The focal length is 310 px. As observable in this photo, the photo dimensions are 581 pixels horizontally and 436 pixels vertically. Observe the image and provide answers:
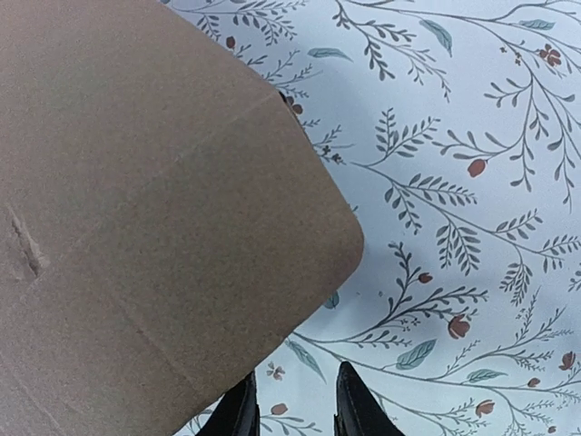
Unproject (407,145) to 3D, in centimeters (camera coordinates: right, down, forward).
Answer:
(5.7, -3.5, 14.3)

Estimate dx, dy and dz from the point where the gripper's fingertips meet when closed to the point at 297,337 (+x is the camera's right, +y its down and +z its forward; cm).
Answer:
(0.2, 1.0, 6.0)

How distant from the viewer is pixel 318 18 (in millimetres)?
155

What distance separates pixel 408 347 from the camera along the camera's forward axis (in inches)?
5.47

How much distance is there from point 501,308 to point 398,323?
2.20 inches

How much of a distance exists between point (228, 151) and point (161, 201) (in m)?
0.021

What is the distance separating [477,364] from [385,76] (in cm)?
15.8

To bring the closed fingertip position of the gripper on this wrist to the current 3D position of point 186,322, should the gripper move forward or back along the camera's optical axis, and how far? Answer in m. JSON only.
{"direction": "back", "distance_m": 0.021}

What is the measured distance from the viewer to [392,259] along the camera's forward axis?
0.143m

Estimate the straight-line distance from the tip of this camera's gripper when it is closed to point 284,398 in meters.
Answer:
0.078

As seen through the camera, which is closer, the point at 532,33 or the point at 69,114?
the point at 69,114

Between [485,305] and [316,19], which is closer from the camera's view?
[485,305]

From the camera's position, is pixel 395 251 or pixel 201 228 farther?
pixel 395 251

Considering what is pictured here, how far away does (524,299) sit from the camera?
12.5 cm

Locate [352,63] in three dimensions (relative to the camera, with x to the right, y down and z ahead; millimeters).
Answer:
(32, -82, 150)

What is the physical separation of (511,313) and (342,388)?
0.109 m

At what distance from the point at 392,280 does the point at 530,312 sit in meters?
0.081

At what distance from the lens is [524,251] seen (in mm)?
126

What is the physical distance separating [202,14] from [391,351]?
0.778 feet

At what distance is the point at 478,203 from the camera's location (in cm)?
13.3

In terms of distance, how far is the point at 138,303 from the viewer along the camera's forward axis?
0.066 m

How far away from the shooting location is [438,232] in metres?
0.138

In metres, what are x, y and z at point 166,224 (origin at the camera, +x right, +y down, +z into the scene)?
(-0.030, 0.002, 0.069)

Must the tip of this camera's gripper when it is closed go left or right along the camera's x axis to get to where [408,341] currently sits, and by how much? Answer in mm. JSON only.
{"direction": "right", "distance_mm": 57}

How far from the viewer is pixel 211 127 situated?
0.244 feet
